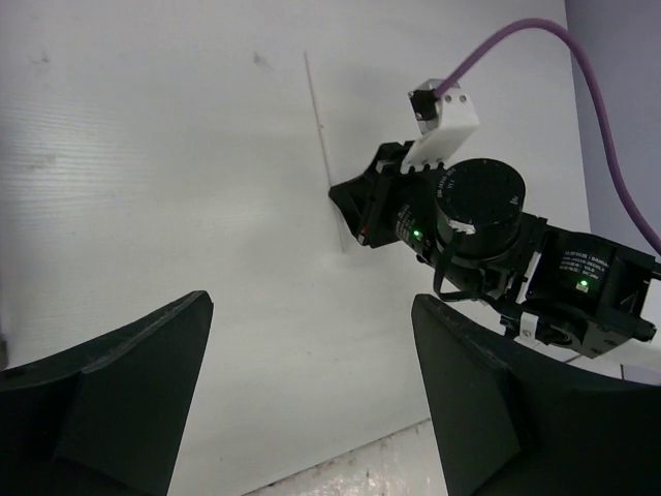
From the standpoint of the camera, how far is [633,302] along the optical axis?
261 mm

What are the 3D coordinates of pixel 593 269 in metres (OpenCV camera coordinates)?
(0.179, 0.010, 0.268)

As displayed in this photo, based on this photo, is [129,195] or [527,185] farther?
[527,185]

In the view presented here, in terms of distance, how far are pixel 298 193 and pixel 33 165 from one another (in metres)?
0.237

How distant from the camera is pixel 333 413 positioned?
444 millimetres

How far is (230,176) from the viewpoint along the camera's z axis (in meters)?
0.401

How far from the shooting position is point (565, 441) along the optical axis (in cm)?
5.7

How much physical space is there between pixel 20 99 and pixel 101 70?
0.222 ft

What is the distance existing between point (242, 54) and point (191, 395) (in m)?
0.380

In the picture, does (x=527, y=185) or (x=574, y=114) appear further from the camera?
(x=574, y=114)

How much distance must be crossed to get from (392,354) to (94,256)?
13.28 inches

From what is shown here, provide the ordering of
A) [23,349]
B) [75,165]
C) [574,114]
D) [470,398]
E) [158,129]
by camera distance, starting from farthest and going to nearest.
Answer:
[574,114], [158,129], [75,165], [23,349], [470,398]

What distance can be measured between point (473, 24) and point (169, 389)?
0.671 meters

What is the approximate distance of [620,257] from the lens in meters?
0.267

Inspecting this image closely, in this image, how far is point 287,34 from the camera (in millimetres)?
441

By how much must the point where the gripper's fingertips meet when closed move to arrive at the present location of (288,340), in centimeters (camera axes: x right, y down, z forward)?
(-3.4, 7.3, 27.4)

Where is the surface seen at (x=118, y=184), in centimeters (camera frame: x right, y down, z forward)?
(-18.2, -6.1, 35.0)

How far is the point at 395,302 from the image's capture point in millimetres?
496

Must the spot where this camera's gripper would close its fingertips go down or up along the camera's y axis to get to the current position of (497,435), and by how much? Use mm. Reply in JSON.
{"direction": "down", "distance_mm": 18}

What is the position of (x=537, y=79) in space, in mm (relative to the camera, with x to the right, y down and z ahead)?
(356, -295, 673)

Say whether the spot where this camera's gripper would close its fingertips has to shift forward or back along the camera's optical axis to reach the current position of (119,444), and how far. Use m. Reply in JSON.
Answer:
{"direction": "back", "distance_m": 0.064}

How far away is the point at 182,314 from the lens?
0.123 m

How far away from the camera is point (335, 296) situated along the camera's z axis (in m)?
0.455

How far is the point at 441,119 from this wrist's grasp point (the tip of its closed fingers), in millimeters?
221

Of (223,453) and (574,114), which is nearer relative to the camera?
(223,453)

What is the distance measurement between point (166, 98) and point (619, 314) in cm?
40.1

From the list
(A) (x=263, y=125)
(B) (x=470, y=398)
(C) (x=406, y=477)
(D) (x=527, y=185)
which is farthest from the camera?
(D) (x=527, y=185)
